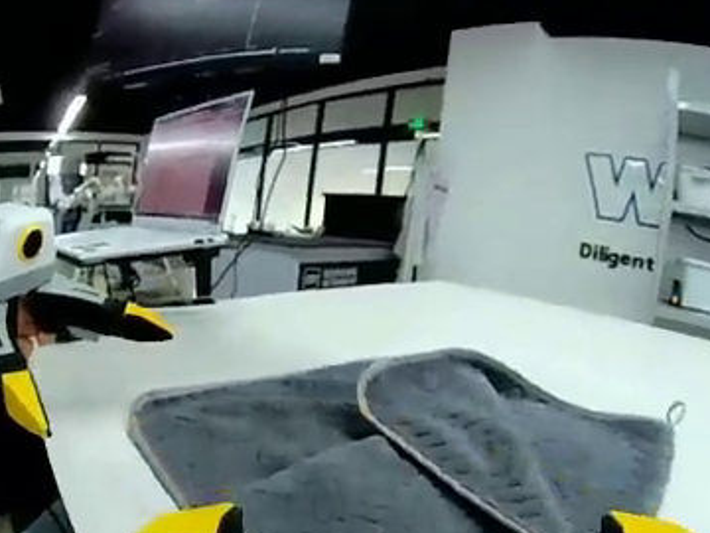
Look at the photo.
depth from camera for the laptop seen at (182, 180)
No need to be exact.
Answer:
The depth is 72 centimeters.
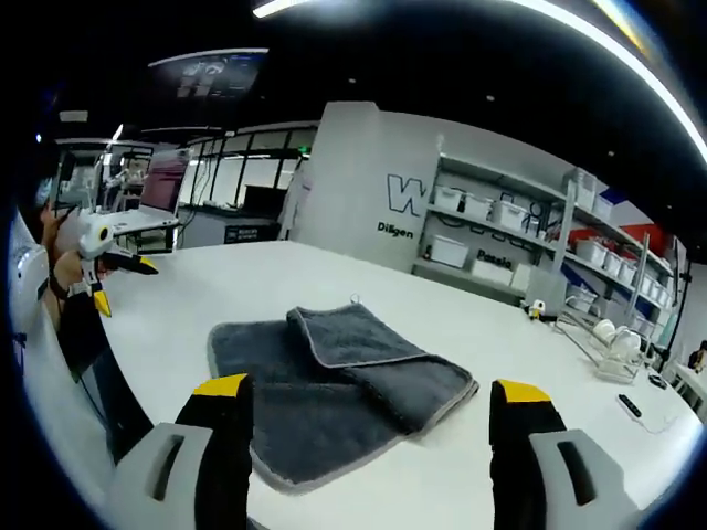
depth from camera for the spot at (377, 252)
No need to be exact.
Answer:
The depth is 295 centimeters.
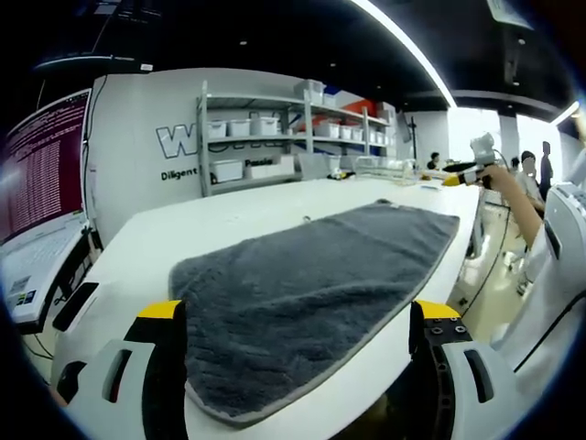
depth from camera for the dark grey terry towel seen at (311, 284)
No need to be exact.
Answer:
The depth is 25 centimeters.
